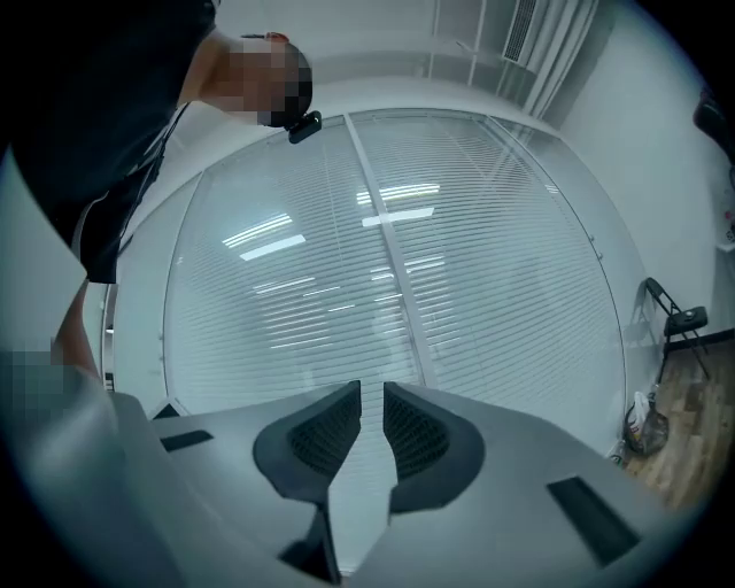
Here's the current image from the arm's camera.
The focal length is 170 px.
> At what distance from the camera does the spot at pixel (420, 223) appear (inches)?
21.3 inches.
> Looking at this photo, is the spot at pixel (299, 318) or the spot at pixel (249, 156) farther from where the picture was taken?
The spot at pixel (249, 156).
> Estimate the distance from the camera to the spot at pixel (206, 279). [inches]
21.2 inches.
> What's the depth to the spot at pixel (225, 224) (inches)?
23.9 inches.
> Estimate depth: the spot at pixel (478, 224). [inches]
20.7 inches.
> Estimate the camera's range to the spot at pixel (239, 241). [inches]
22.5 inches.
